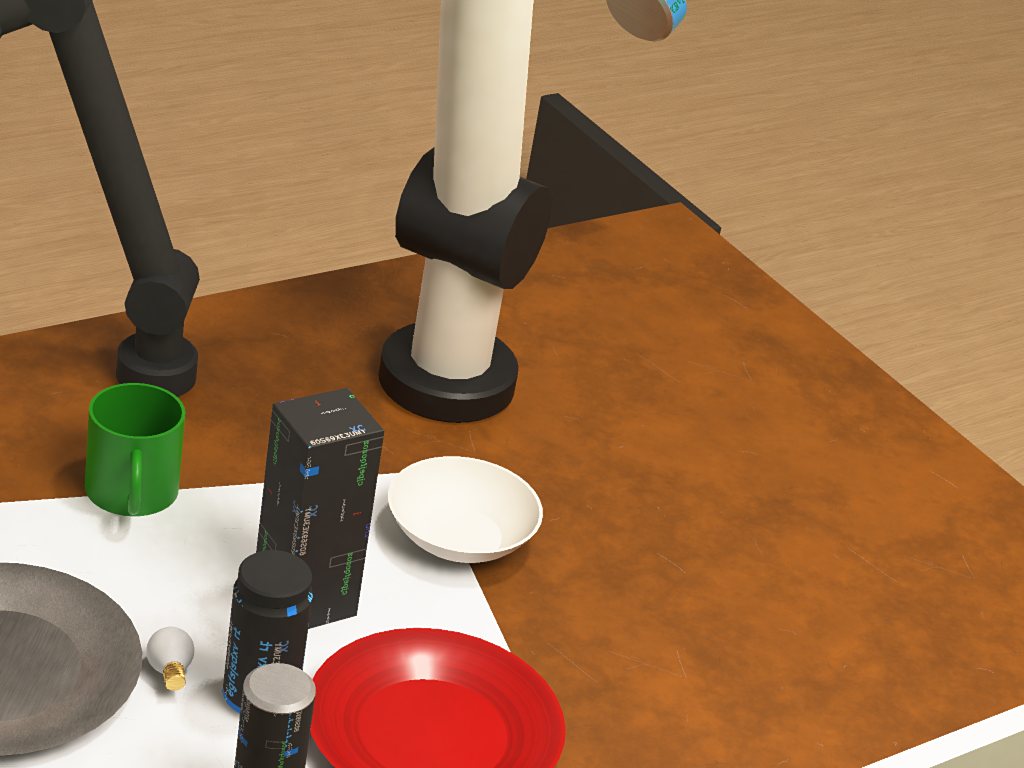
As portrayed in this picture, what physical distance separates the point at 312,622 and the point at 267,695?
0.27 metres

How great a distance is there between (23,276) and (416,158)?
0.83m

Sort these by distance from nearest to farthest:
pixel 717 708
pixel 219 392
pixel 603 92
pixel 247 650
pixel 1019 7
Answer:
pixel 247 650 → pixel 717 708 → pixel 219 392 → pixel 603 92 → pixel 1019 7

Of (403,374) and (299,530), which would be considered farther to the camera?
(403,374)

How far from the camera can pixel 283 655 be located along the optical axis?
1699 millimetres

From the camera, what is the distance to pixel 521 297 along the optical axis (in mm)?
2336

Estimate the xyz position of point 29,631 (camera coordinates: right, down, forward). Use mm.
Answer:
(-397, 204, 1777)

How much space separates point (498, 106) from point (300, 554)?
446 mm

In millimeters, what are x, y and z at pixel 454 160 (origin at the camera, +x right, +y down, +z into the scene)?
(-53, -204, 1976)

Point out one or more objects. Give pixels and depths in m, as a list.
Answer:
- bowl [464, 508]: 2.004 m
- box [322, 494]: 1.755 m

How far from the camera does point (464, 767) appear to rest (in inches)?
67.92

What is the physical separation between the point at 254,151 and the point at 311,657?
7.098ft

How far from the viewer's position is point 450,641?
5.992ft

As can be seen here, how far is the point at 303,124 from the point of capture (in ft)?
13.01

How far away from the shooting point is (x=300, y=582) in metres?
1.68

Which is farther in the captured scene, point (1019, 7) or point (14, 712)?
point (1019, 7)

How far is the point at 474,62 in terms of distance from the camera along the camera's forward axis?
1.89m

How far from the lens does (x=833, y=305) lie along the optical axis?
12.212ft
